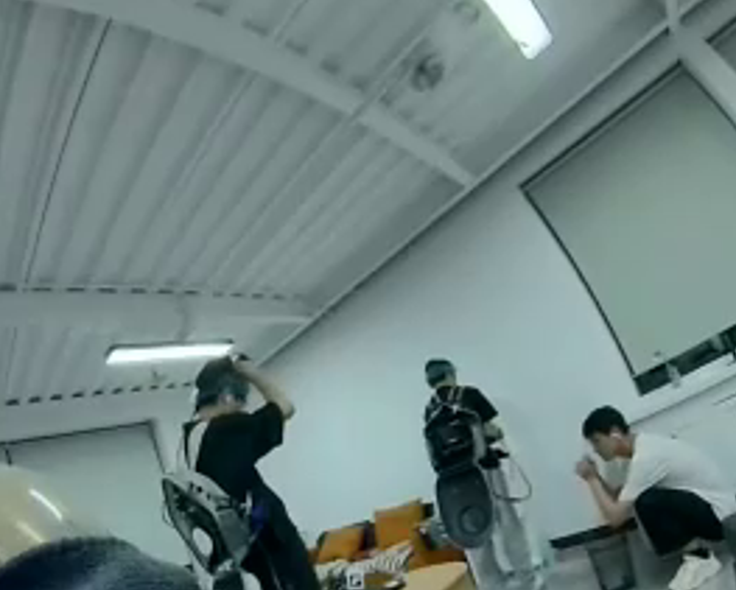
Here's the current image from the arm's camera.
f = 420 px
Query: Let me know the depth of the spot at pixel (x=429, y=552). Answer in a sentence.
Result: The spot at pixel (x=429, y=552) is at a depth of 2834 mm.
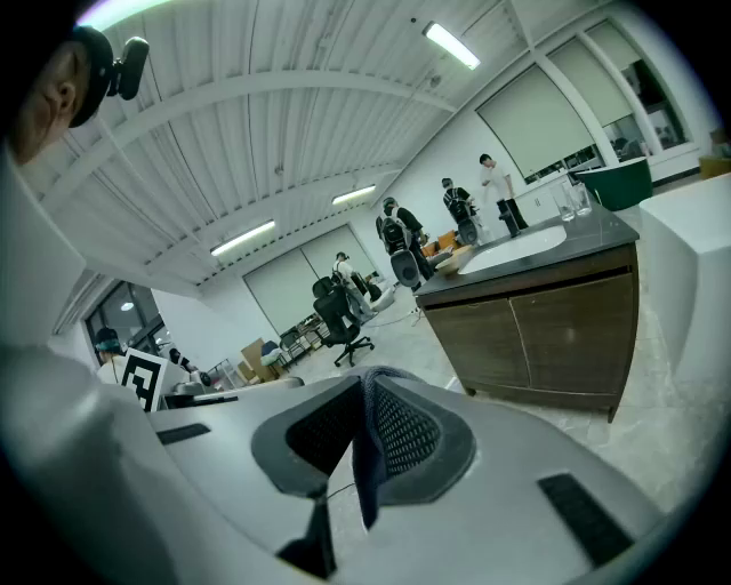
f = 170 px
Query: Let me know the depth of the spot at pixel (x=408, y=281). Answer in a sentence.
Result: The spot at pixel (x=408, y=281) is at a depth of 2059 mm.
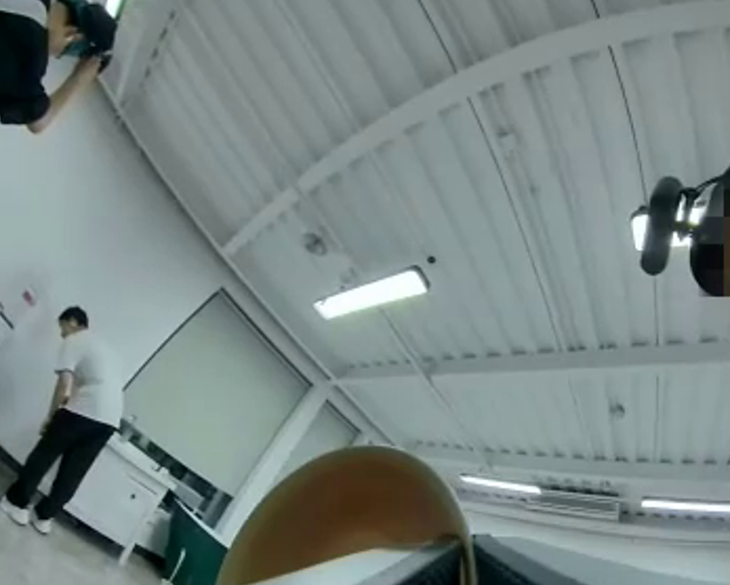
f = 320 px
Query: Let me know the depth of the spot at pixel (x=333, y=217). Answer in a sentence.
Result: The spot at pixel (x=333, y=217) is at a depth of 2616 mm.
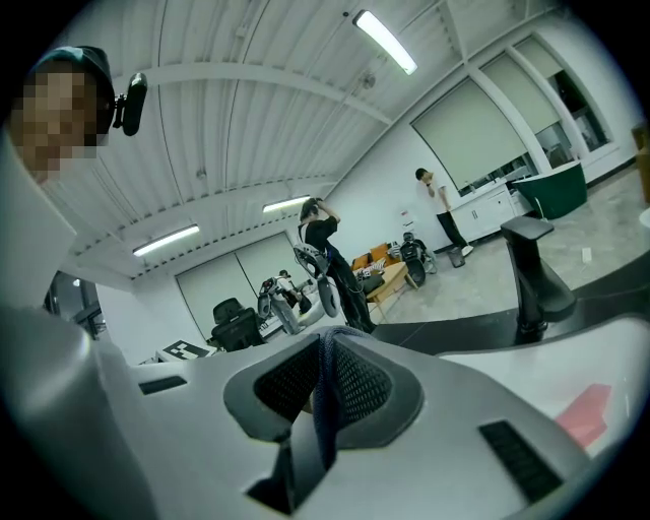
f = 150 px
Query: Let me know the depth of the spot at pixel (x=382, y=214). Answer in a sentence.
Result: The spot at pixel (x=382, y=214) is at a depth of 3406 mm.
